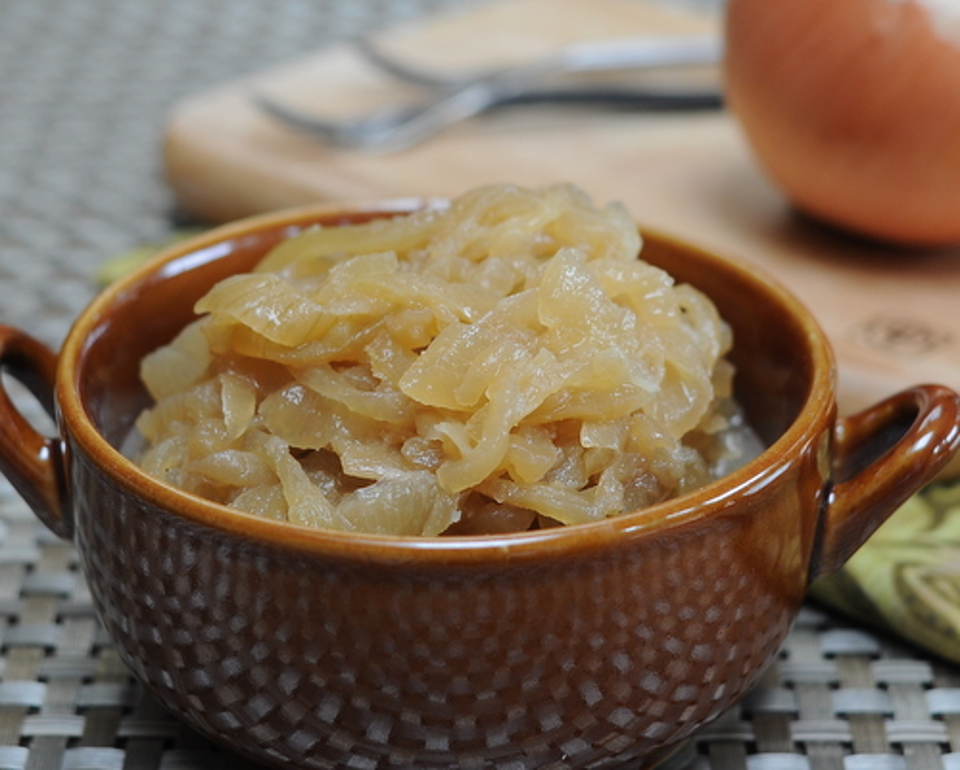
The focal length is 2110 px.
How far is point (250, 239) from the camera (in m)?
0.439
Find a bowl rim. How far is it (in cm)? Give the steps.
Position in the image: (436, 544)
Opposite edges: (56, 400), (811, 440)
Apparent span = sqrt((811 - 56)^2 + (440 - 400)^2) = 756 px
Real span ≈ 12.4 cm
Depth = focal length * real span / apparent span = 2110 * 12.4 / 756 = 34.6 cm
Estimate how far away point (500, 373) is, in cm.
36.6
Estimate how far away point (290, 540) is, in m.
0.339
